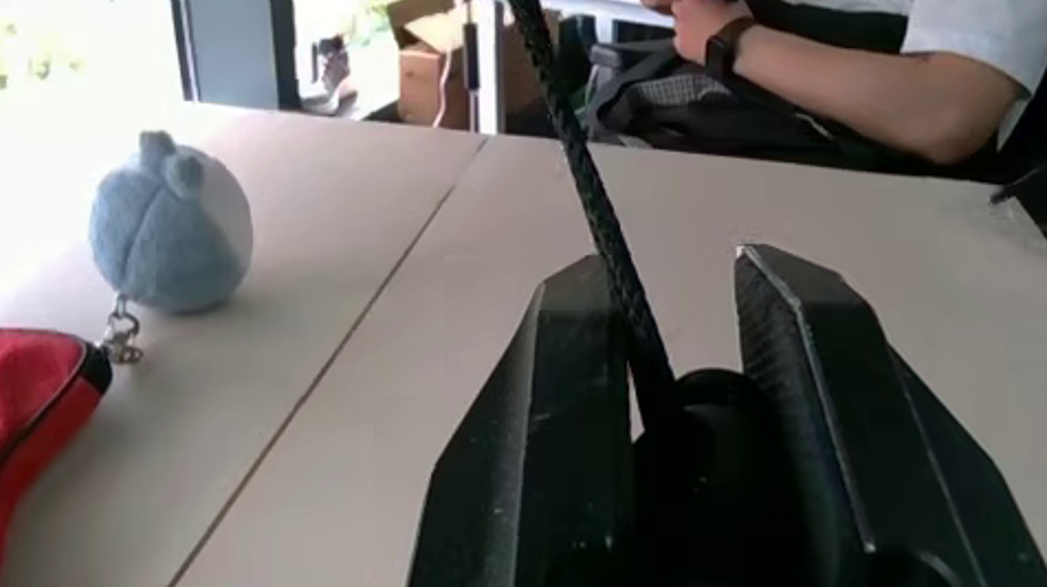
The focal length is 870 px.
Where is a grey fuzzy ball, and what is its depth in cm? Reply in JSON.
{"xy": [168, 223], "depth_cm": 36.2}
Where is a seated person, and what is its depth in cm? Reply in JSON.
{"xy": [869, 20], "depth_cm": 87.2}
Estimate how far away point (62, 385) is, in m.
0.309
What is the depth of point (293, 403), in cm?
34.9
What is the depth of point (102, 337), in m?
0.370
